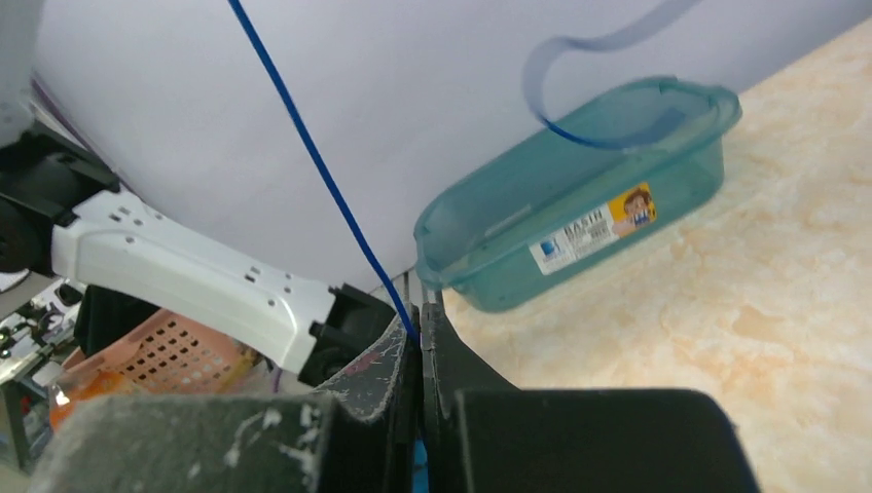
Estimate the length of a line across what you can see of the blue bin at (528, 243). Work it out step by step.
True size ≈ 34.6 cm
Opposite edges: (423, 282), (737, 99)
Size in pixels = √((737 - 423)² + (282 - 99)²) = 363 px
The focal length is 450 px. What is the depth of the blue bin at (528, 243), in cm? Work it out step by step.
Depth = focal length × true size / size in pixels = 450 × 34.6 / 363 = 42.9 cm
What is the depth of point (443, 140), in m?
0.62
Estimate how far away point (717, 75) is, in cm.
60.7
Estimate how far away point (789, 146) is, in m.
0.45
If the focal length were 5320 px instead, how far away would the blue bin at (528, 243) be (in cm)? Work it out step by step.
Depth = focal length × true size / size in pixels = 5320 × 34.6 / 363 = 507.1 cm
